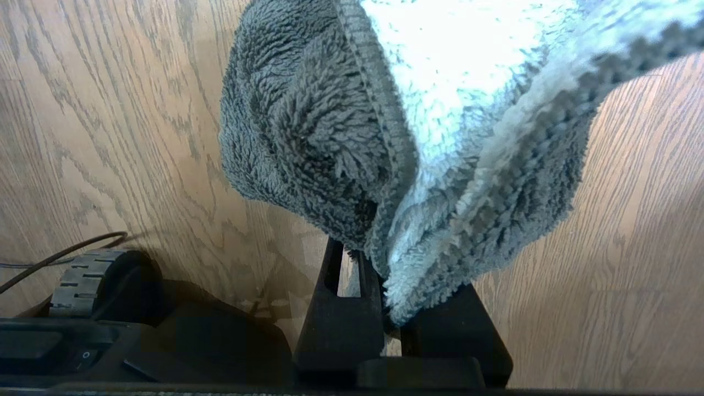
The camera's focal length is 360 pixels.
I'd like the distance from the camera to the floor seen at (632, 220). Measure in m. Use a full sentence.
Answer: From the look of it, the floor seen at (632, 220) is 0.487 m from the camera.
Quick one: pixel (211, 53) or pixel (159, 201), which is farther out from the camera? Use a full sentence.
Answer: In terms of distance to the camera, between pixel (159, 201) and pixel (211, 53) the larger belongs to pixel (159, 201).
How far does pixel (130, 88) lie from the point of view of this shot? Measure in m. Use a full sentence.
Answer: From the look of it, pixel (130, 88) is 0.420 m from the camera.
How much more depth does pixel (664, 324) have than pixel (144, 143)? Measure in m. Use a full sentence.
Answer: How much farther pixel (664, 324) is than pixel (144, 143) from the camera: 0.119 m.
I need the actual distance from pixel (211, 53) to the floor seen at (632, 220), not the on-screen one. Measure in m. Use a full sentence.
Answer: The straight-line distance between pixel (211, 53) and the floor seen at (632, 220) is 0.591 m.
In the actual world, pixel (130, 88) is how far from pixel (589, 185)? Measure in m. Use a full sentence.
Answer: Taking depth into account, pixel (130, 88) and pixel (589, 185) are 0.589 m apart.
